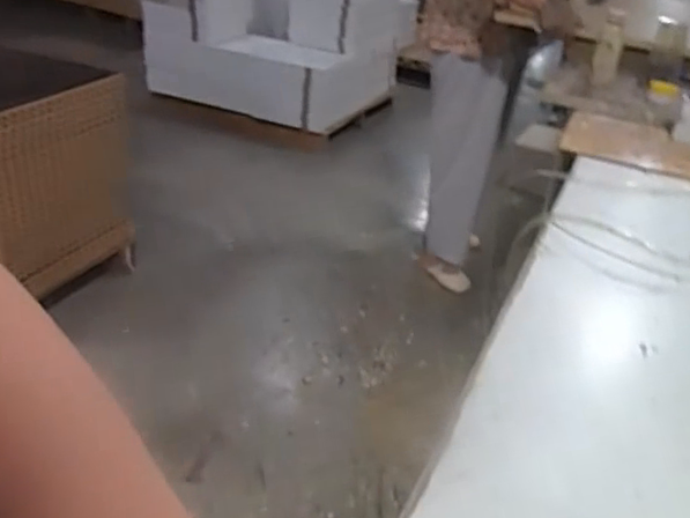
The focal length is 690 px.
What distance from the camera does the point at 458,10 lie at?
2111 millimetres

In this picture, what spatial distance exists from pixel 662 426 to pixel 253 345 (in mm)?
1585

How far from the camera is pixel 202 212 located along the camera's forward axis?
274.9cm

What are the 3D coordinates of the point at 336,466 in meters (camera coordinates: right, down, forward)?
(-0.020, 0.517, 1.728)

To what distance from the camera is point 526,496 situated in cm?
56.3

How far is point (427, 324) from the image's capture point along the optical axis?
7.496 ft

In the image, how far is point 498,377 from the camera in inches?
26.78

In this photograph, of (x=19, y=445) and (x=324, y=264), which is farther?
(x=324, y=264)

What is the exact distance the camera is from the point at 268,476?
1.720 m

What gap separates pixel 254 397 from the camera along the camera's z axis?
1942 mm

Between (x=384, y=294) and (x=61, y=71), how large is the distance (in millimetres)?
1220

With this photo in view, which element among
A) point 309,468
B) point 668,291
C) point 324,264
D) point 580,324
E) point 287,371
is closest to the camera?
point 580,324

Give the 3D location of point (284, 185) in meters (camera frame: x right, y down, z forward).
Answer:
(-0.253, -0.309, 2.927)

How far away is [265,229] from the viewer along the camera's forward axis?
2710mm

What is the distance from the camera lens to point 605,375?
0.698 meters

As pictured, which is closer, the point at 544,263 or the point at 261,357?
the point at 544,263

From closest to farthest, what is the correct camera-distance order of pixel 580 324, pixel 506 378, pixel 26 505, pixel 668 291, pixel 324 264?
1. pixel 26 505
2. pixel 506 378
3. pixel 580 324
4. pixel 668 291
5. pixel 324 264

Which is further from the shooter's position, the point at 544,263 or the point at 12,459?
the point at 544,263

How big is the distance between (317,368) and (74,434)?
5.863ft

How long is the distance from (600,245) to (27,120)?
1500 mm

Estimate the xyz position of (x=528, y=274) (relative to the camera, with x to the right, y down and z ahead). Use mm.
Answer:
(226, 19, 847)

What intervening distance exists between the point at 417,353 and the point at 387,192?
992 mm

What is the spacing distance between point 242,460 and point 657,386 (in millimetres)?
1281
